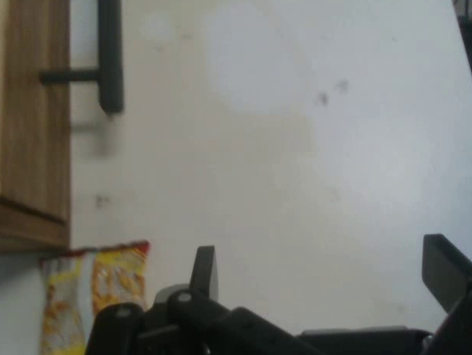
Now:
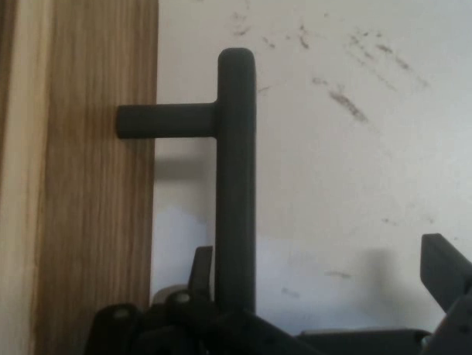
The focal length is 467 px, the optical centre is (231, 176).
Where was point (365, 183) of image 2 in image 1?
out of view
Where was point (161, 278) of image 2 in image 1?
[79, 47]
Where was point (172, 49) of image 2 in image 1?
out of view
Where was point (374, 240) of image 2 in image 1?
[203, 19]
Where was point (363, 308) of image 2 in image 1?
[197, 53]
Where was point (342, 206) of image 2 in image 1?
[185, 2]
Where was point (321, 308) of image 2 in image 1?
[174, 55]
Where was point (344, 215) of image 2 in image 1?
[186, 7]
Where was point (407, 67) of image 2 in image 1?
out of view
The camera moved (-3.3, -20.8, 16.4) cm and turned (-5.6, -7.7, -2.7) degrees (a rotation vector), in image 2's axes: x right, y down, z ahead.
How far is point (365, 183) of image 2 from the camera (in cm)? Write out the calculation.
Same point in image 1: out of view, so can't triangulate
Estimated depth ≈ 23.5 cm
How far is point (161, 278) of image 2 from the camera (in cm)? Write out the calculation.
Same point in image 1: (79, 47)
Lens distortion: small
With the camera's turn undone = (79, 47) rotated by (5.6, 7.7, 2.7) degrees = (149, -4)
Shift in y = -4 - 278 = -282 px
Pixels from centre = -4 - 176 = -180 px
Depth = (focal length * move down - pixels from centre * move ahead) / shift = (467 * (-20.8) - (-180) * 16.4) / (-282) = (-9713.6 - (-2952)) / (-282) = -6761.6 / (-282) = 24.0 cm
